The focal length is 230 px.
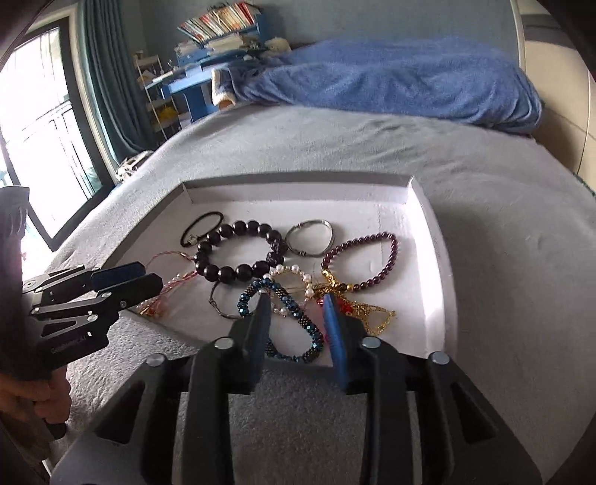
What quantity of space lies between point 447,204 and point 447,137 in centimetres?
32.1

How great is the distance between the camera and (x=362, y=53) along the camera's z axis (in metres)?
0.709

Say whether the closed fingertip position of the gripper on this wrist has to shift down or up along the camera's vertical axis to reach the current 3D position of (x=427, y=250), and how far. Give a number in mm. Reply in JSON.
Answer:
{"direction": "up", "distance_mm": 32}

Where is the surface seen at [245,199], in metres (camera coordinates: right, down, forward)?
(-0.061, -0.056, 0.274)

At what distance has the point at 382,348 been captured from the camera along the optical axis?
0.236 feet

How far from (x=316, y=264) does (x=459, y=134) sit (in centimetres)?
56.2

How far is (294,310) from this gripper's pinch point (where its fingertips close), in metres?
0.022

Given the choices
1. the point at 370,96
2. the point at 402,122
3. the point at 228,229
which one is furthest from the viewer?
the point at 370,96

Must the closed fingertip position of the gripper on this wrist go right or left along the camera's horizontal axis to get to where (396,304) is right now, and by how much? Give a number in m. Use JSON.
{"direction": "right", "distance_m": 0.071}

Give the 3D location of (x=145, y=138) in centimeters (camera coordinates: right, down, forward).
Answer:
(-132.6, -93.8, 155.1)

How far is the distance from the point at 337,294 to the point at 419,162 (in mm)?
288

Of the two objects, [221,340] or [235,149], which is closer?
[221,340]

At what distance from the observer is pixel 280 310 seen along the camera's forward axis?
155 millimetres

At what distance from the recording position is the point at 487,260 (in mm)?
159

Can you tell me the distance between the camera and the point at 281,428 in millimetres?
100

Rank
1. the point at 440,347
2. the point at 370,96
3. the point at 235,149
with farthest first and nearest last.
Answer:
the point at 370,96
the point at 235,149
the point at 440,347

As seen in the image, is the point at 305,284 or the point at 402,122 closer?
the point at 305,284

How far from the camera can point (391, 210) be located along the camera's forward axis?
8.67 inches

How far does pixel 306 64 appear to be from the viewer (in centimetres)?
74.7

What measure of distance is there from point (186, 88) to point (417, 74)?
1.447m

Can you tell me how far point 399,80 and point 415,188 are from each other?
70.6 centimetres

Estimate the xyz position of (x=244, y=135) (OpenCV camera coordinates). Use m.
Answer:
(-0.130, -0.280, 0.530)

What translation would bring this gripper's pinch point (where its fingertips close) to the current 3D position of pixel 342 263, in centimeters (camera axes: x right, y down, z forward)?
(3.7, -2.1, 5.4)

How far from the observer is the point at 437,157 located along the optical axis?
0.328m

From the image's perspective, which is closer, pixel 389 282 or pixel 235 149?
pixel 389 282

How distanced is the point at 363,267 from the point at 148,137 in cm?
218.1

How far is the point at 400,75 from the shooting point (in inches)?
23.32
